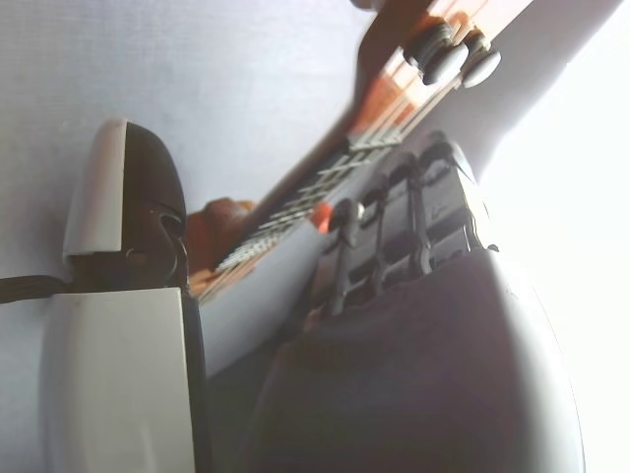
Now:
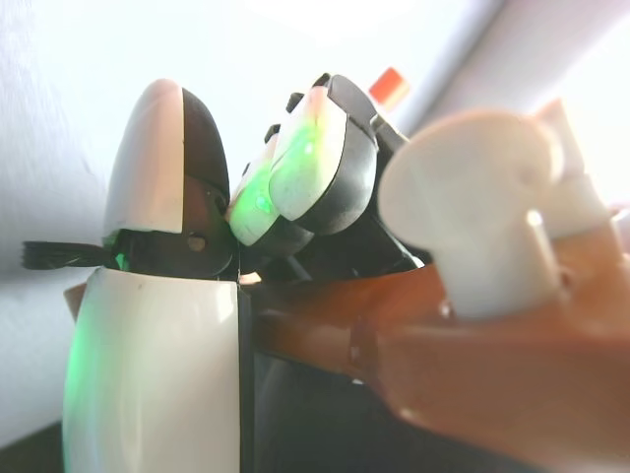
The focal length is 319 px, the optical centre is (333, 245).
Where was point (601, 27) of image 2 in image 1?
[577, 32]
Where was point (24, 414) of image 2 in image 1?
out of view
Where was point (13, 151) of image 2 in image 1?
out of view
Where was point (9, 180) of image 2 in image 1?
out of view
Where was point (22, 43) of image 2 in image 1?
out of view
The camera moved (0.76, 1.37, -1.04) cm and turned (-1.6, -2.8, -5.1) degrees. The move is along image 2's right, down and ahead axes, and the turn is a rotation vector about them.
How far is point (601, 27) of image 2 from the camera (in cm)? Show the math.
In image 1: (577, 32)
Lens distortion: too large to triangulate
Depth by eye ≈ 22.0 cm
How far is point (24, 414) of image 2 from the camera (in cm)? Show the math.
In image 1: out of view, so can't triangulate
Depth by eye ≈ 38.2 cm
